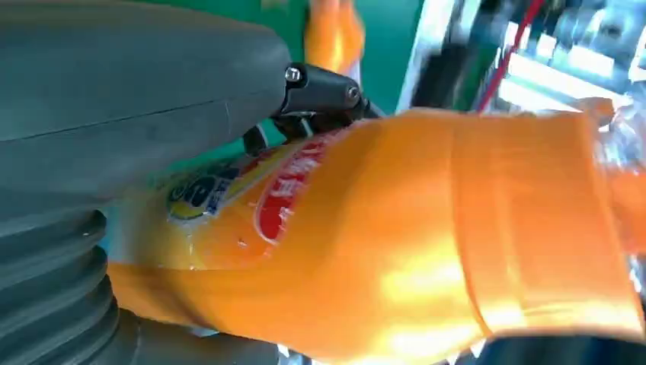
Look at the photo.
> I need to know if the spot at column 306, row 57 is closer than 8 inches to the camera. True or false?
false
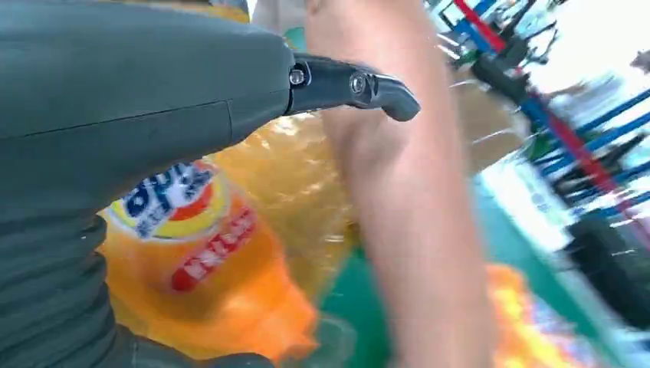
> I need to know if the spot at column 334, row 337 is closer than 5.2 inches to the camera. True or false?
false
